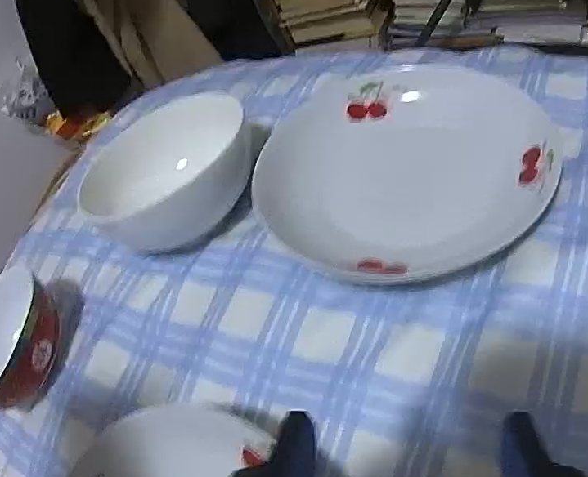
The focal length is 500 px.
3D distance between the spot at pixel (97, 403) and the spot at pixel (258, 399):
12.7 cm
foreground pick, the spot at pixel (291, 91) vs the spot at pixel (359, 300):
the spot at pixel (359, 300)
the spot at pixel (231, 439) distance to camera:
22.5 cm
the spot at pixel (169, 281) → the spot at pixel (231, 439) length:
14.6 cm
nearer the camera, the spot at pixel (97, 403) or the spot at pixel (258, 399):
the spot at pixel (258, 399)
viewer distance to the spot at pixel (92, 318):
35.3 cm
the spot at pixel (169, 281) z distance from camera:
34.4 cm
